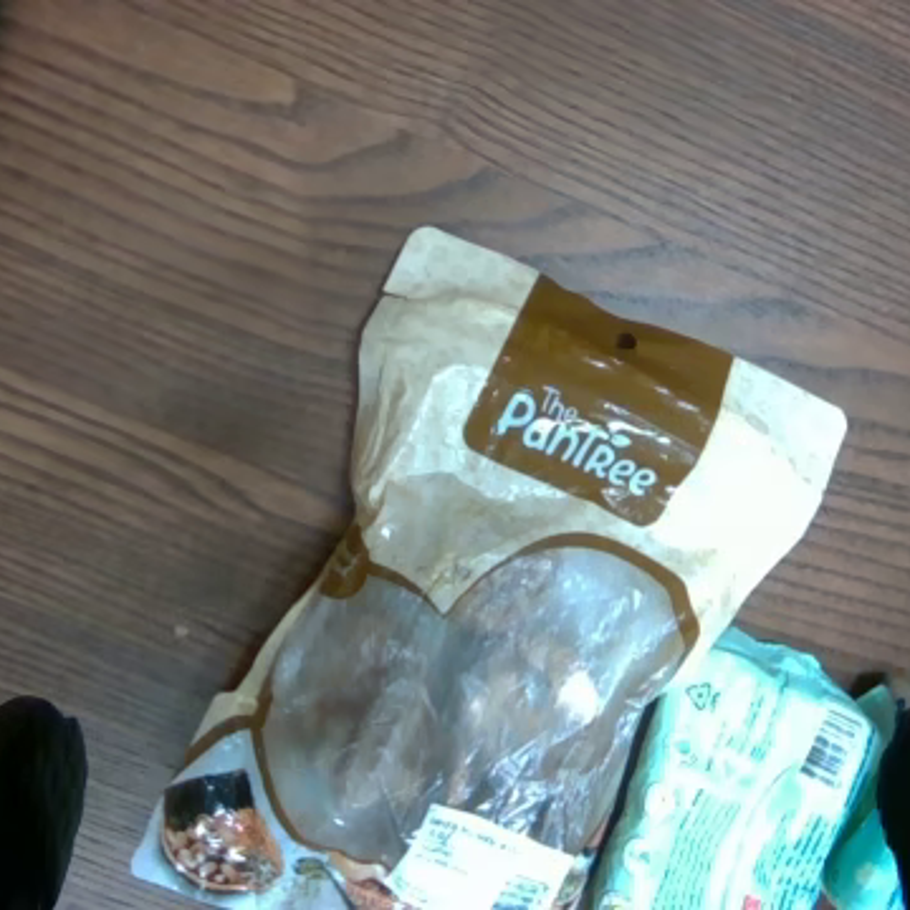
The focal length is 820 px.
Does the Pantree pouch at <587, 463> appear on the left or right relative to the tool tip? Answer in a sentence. Relative to my fingers, the Pantree pouch at <587, 463> is on my right.
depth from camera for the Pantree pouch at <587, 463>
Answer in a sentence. The estimated depth of the Pantree pouch at <587, 463> from the camera is 25.1 centimetres.
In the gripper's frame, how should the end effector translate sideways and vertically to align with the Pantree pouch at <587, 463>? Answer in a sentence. In the gripper's own frame, pointing the fingers straight at the Pantree pouch at <587, 463> calls for a shift of 3.6 centimetres right and 4.0 centimetres down.
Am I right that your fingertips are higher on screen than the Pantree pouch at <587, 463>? No.
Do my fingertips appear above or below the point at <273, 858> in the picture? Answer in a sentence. In the picture, the fingertips are above the point at <273, 858>.
